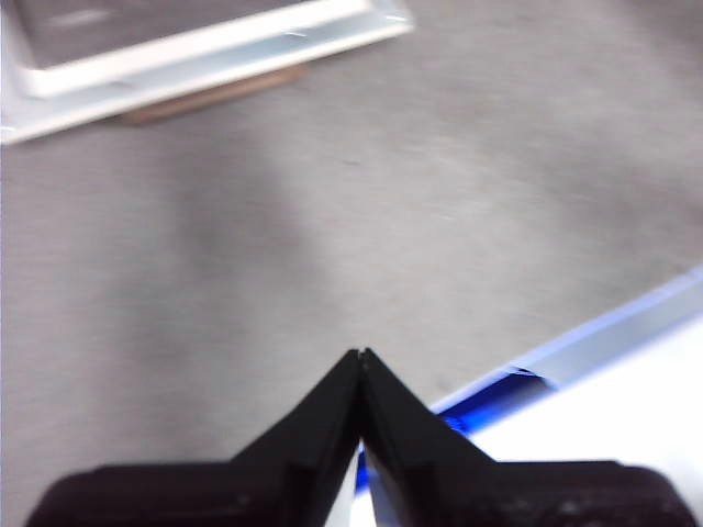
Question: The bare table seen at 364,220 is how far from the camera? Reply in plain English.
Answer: 14.2 in or so.

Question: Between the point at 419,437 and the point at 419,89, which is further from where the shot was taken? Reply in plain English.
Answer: The point at 419,89 is deeper.

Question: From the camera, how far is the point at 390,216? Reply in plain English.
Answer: It's 14.4 in away.

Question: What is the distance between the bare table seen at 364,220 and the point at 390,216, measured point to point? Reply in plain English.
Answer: That's roughly 0.8 in.

